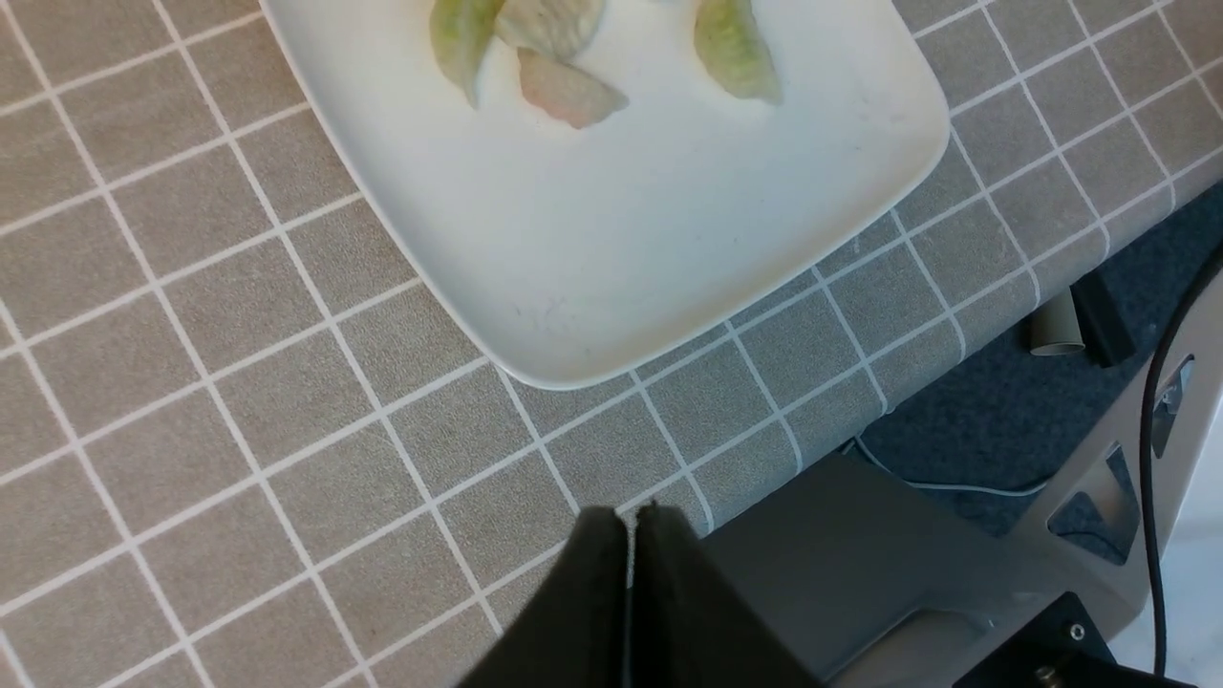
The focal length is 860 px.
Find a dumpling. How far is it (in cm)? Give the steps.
Pixel: (732, 51)
Endpoints: (703, 64), (765, 43)
Span in the image = sqrt((765 - 703)**2 + (64 - 43)**2) = 65 px
Physical span ~ 2.6 cm
Distance = focal length * physical span / span in the image = 860 * 2.6 / 65 = 34.4 cm
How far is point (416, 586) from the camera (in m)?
0.32
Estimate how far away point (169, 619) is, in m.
0.30
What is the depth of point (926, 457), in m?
1.27
